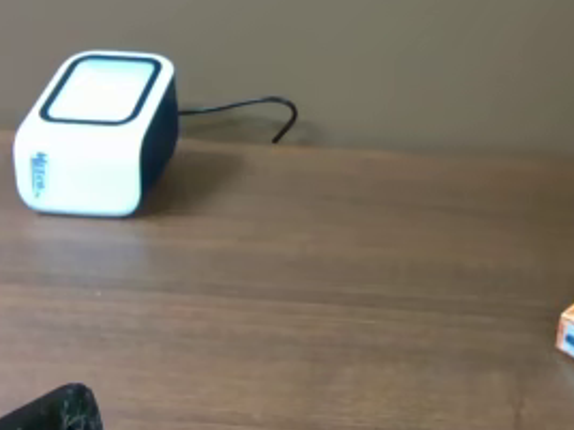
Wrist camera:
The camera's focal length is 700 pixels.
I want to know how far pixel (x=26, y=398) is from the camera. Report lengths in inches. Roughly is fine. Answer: 15 in or so.
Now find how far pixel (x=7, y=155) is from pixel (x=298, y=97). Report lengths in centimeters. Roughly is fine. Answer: roughly 25 cm
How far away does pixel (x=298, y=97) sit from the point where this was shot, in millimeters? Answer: Somewhere near 632 mm.
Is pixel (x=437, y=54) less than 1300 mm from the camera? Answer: Yes.
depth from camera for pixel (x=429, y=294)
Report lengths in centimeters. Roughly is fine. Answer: Roughly 44 cm.
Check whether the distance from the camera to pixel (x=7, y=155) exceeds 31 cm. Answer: Yes.
